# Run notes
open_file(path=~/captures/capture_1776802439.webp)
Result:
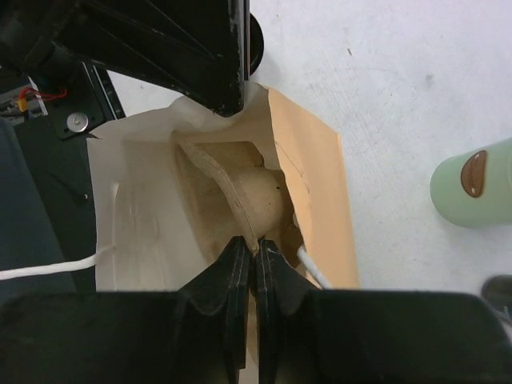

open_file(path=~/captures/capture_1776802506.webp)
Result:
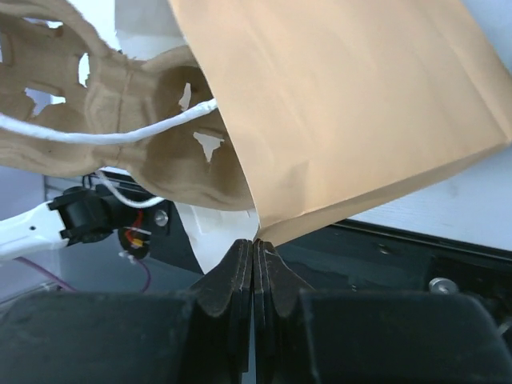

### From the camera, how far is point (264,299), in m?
The camera is 0.080 meters from point (264,299).

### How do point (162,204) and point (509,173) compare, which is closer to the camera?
Point (509,173) is nearer the lens.

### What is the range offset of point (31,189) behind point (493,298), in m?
Roughly 0.380 meters farther from the camera.

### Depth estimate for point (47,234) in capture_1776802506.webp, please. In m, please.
That's 0.443 meters.

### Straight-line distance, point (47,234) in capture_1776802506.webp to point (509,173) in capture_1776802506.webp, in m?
Roughly 0.579 meters in a straight line.

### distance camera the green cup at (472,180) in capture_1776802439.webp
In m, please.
Maybe 0.371 meters.

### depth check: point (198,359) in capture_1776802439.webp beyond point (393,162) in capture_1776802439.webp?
Nope.

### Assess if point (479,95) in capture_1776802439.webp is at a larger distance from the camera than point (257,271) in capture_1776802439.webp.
Yep.

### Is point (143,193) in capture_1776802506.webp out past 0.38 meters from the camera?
Yep.

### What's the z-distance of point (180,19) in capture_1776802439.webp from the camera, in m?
0.102 meters from the camera.

